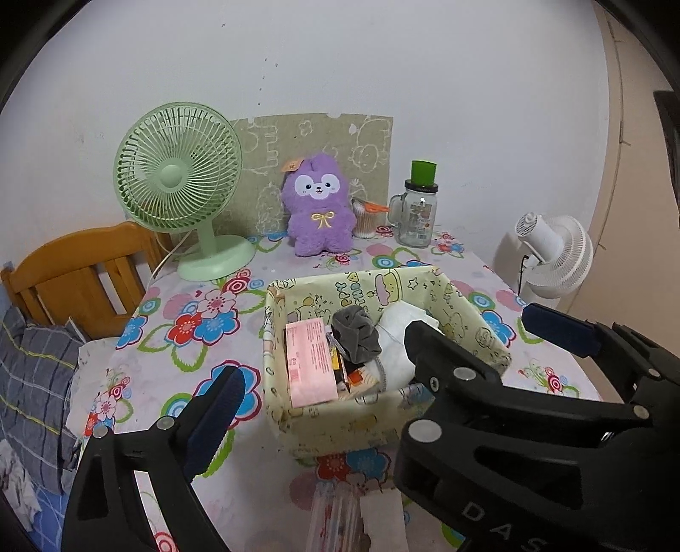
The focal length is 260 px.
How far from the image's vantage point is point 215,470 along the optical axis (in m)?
0.186

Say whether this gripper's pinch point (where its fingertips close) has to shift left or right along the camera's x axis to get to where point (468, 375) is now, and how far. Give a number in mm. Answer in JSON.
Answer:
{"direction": "right", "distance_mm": 37}

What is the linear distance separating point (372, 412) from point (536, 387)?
25.6cm

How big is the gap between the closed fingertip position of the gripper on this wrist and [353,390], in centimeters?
11.7

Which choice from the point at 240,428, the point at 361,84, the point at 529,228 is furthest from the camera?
the point at 529,228

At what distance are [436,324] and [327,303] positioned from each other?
0.389 feet

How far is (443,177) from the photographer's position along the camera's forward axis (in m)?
0.611

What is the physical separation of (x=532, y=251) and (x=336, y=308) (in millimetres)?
686

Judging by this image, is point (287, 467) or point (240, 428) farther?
point (240, 428)

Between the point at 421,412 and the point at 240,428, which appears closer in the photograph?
the point at 421,412

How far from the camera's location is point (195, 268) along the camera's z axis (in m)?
0.443

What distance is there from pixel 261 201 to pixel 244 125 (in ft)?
0.617

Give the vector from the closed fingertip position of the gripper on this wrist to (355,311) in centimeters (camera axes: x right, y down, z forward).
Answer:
(1.2, -2.1, 11.9)

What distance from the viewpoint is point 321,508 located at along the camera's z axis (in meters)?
0.168

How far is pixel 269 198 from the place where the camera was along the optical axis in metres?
0.563

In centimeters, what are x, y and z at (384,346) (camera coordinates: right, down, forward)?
(4.3, 5.1, 26.2)

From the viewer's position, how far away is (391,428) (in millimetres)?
184

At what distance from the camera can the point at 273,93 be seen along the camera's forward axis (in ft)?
1.368

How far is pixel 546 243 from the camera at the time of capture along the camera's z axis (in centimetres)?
58.2

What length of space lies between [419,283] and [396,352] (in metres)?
0.092

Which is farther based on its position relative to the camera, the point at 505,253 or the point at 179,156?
the point at 505,253

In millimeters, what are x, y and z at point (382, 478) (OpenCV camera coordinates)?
(36, 163, 191)

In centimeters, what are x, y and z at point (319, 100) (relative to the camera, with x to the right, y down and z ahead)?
(-5.0, -42.4, 44.8)

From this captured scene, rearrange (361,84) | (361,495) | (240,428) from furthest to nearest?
(361,84) → (240,428) → (361,495)

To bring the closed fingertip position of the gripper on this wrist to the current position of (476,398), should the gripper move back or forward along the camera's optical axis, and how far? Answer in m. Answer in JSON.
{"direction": "back", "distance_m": 0.072}

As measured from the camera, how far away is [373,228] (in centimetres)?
57.9

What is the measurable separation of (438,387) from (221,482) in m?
0.226
